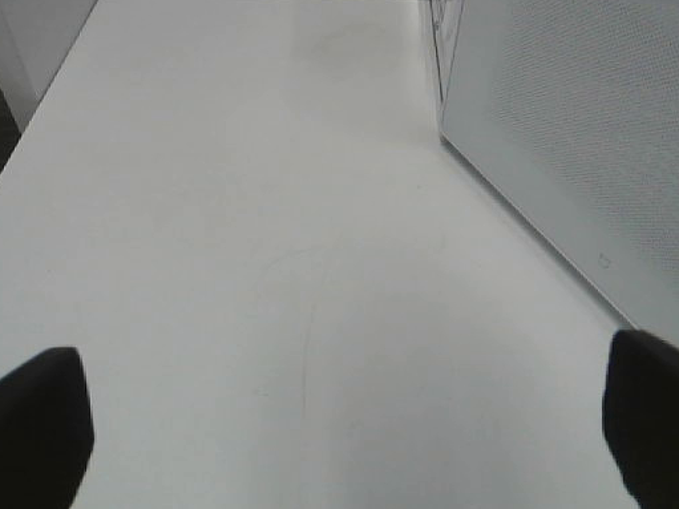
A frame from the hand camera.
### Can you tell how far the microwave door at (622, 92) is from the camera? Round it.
About 0.34 metres

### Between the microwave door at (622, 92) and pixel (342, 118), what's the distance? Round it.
About 0.26 metres

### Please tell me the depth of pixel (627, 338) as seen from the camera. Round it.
About 0.11 metres

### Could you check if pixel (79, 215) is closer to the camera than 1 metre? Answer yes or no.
Yes

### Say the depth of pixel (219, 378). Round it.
About 0.40 metres

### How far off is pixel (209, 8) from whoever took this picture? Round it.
About 0.66 metres

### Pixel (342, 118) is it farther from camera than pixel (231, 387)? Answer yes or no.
Yes

